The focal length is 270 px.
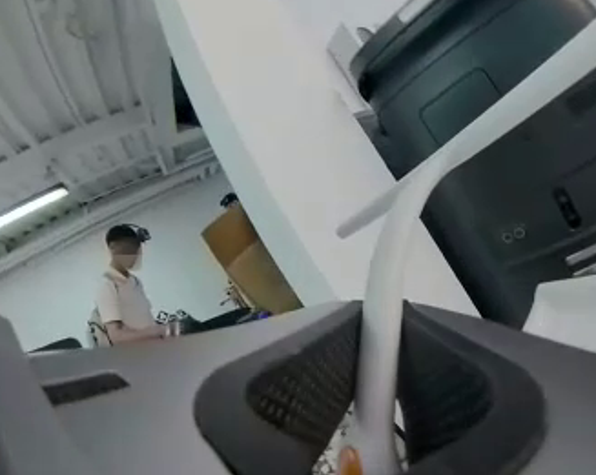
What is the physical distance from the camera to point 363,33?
1609 mm

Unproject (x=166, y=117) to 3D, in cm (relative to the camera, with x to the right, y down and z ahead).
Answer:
(-133.2, -108.2, 254.9)

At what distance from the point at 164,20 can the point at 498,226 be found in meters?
0.928

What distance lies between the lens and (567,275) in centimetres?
38.0

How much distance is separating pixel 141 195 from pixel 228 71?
375.1 centimetres

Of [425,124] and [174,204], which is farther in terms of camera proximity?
[174,204]

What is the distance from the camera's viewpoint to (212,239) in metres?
1.491

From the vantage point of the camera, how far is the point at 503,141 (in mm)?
373

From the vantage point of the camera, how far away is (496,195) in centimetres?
42.6

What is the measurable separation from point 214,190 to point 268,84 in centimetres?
377.1

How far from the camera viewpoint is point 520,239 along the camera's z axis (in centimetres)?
42.5

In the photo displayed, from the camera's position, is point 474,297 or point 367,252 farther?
point 474,297

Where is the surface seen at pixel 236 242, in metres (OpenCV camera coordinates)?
(-0.335, 0.034, 1.572)

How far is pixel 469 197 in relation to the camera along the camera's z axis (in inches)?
18.51

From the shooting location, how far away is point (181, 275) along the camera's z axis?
12.438 ft

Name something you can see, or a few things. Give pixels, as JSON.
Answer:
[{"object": "stem", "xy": [494, 117]}]

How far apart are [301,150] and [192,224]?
3.729 m

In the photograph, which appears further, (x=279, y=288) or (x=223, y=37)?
(x=279, y=288)
